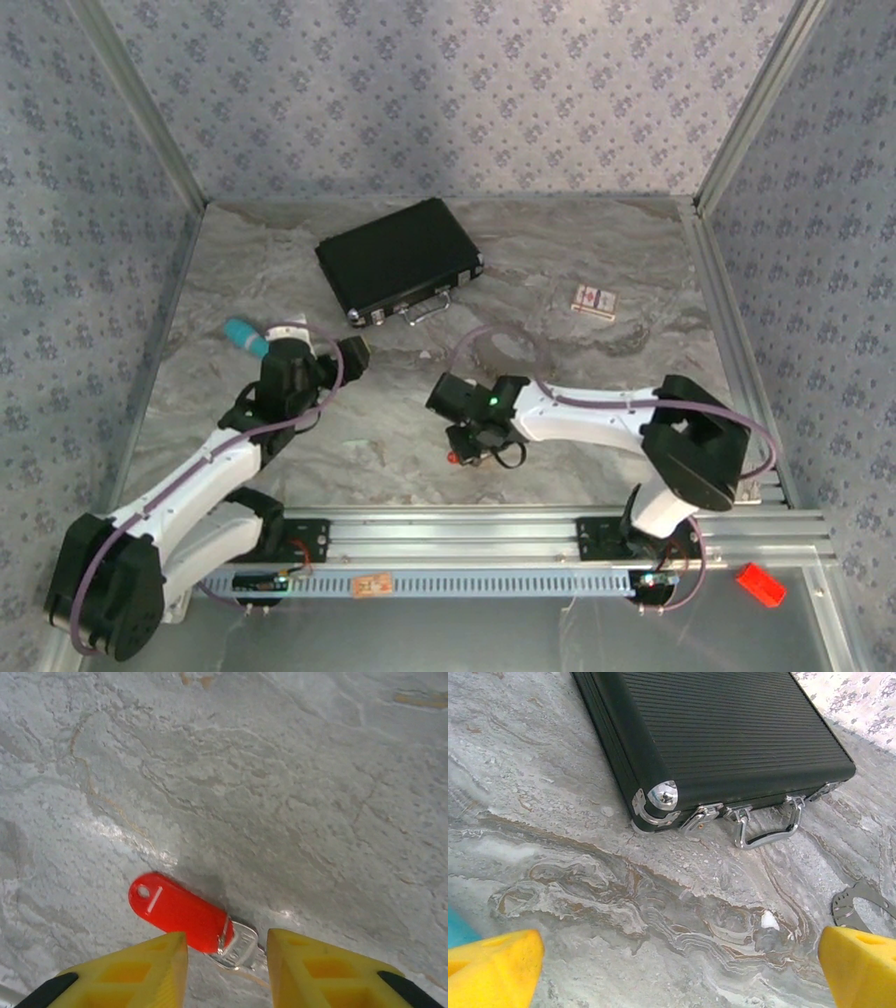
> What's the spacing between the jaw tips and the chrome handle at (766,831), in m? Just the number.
0.25
